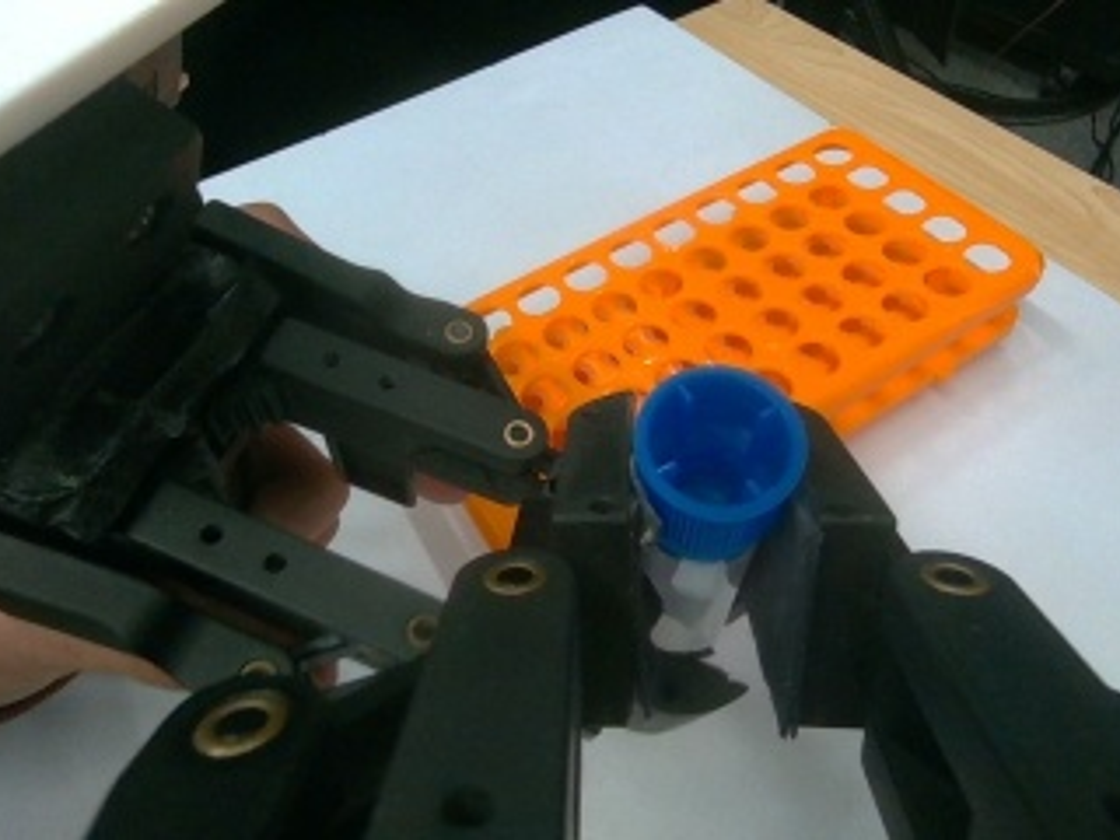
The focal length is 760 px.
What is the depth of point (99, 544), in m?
0.110
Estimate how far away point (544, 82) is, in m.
0.502
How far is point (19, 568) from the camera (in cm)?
10.2
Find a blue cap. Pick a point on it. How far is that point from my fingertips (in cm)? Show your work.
Where the fingertips would meet: pixel (674, 463), depth: about 11.2 cm
Blue cap: pixel (722, 435), depth: about 8.4 cm
Ahead = object depth - fingertip depth = 8.4 - 11.2 = -2.8 cm
Right of the fingertips: about 0.3 cm
Down from the fingertips: about -0.5 cm
Straight-line distance = sqrt(ahead^2 + right^2 + down^2) = sqrt((-2.8)^2 + 0.3^2 + (-0.5)^2) = 2.9 cm
